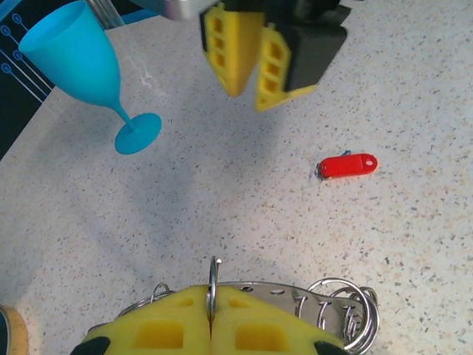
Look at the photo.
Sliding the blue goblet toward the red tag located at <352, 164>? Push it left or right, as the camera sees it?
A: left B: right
B
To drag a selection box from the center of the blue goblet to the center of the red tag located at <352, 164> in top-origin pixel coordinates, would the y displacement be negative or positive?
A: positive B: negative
A
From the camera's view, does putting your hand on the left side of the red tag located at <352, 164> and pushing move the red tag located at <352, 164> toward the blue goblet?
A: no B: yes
A
